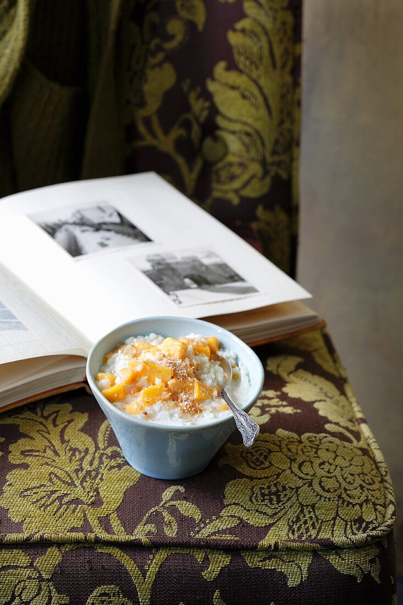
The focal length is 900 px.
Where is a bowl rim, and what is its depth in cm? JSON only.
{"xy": [163, 424], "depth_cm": 64.9}
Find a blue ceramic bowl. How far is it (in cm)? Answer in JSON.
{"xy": [160, 436], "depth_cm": 65.4}
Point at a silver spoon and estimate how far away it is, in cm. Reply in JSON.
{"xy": [236, 412], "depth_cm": 65.9}
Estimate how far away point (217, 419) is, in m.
0.658
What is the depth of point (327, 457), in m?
0.742
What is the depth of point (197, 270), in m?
0.868
